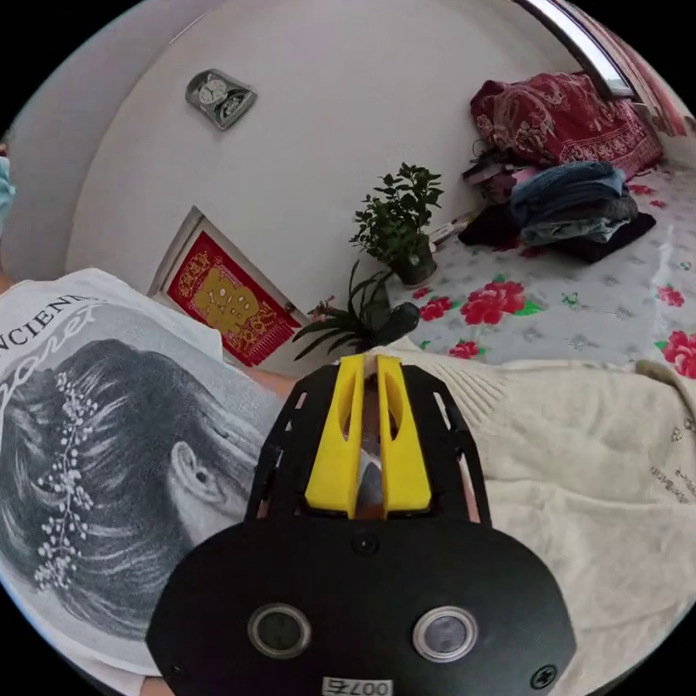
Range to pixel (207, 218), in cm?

120.3

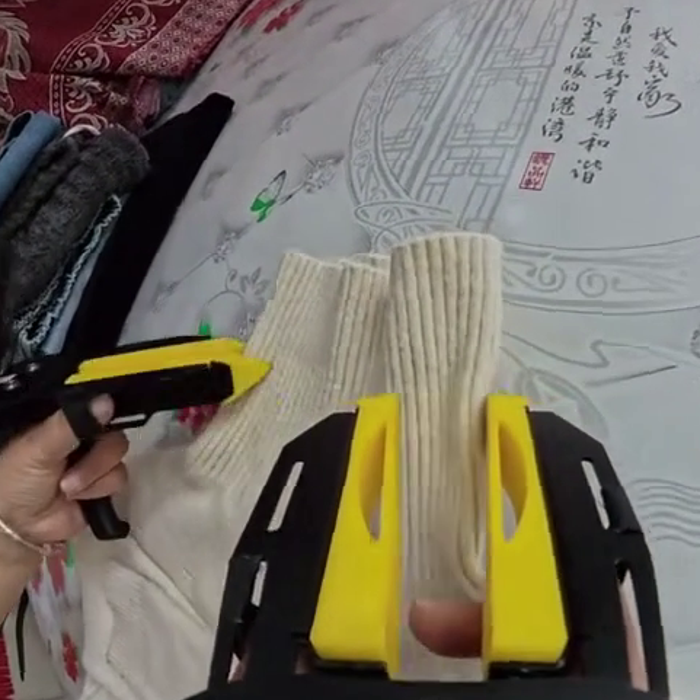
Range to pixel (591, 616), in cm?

5.0

